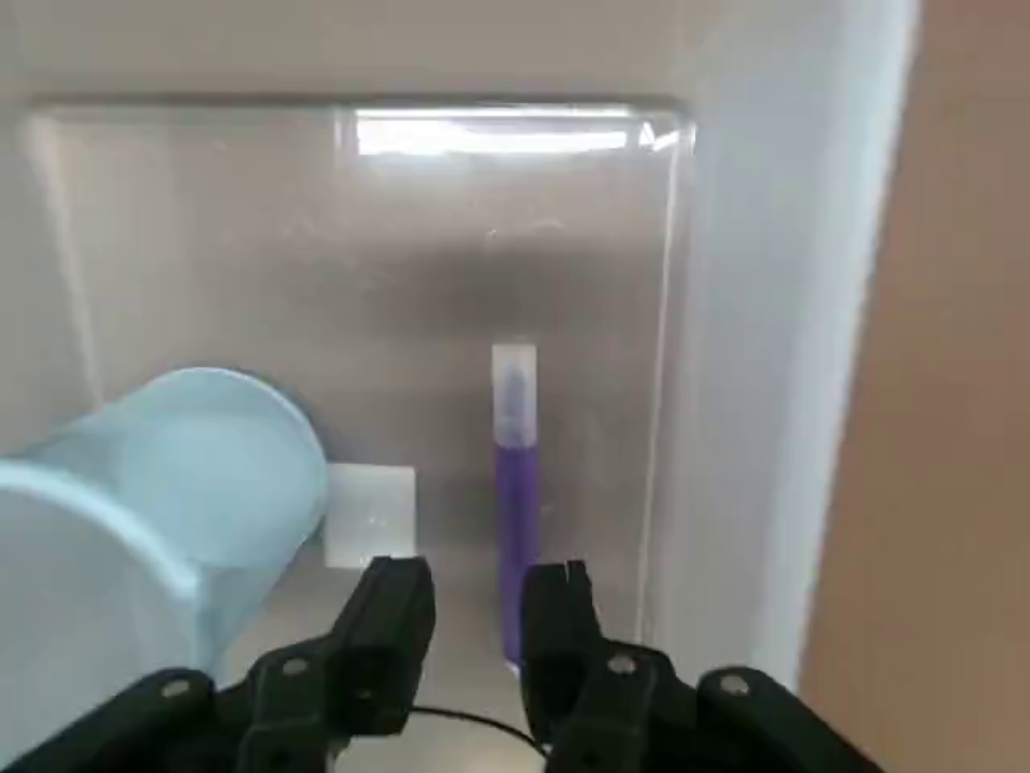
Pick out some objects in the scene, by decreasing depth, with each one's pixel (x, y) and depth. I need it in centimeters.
white square block: [370, 512], 24.4 cm
purple marker: [514, 364], 22.7 cm
clear plastic tray: [369, 264], 21.7 cm
light blue plastic cup: [150, 529], 13.7 cm

